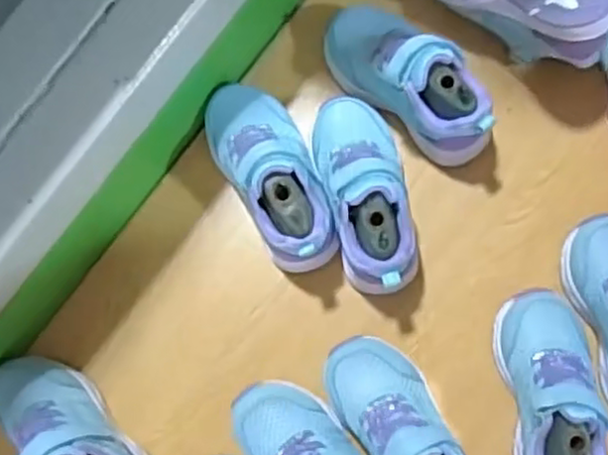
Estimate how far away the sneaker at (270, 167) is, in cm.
52.9
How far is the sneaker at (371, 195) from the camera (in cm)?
52.2
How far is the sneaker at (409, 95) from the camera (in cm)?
52.6
